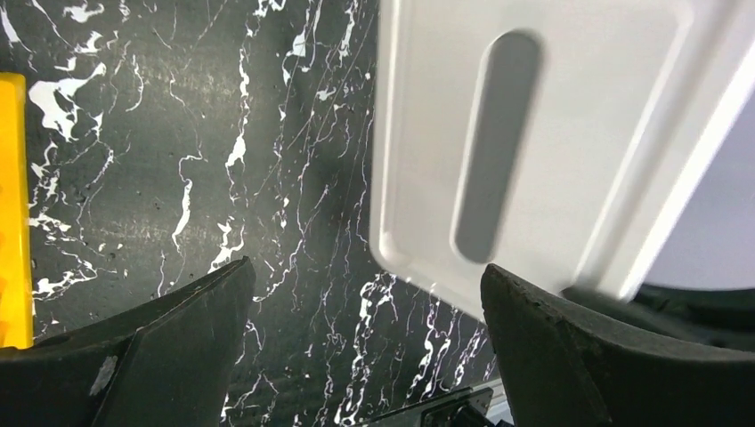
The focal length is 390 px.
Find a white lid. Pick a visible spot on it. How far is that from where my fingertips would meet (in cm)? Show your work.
Where the fingertips would meet: pixel (364, 263), depth ≈ 14.9 cm
White lid: pixel (559, 104), depth ≈ 22.3 cm
Ahead = object depth − fingertip depth = 22.3 − 14.9 = 7.4 cm
Right of the fingertips ≈ 11.3 cm
Down from the fingertips ≈ -8.3 cm
Total distance = √(ahead² + right² + down²) = √(7.4² + 11.3² + (-8.3)²) = 15.9 cm
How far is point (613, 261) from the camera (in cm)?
24.1
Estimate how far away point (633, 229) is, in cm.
22.7
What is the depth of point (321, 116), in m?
0.375
